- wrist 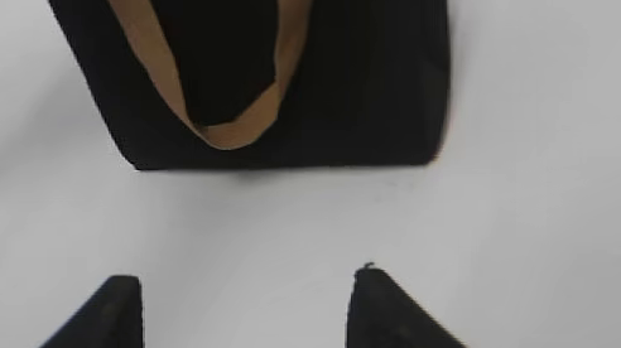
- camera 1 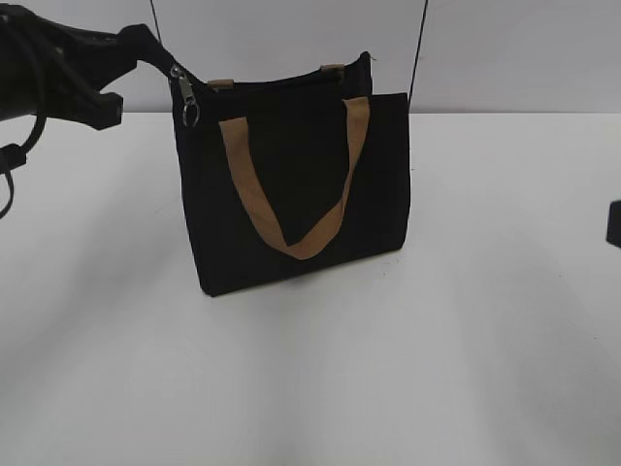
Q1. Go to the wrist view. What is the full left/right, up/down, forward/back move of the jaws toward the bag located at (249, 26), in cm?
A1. right 0.8 cm, up 0.8 cm and forward 29.5 cm

